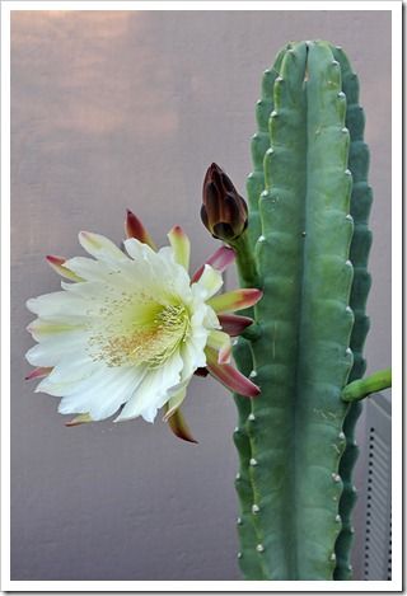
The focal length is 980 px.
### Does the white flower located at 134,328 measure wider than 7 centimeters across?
yes

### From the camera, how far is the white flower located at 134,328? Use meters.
0.676

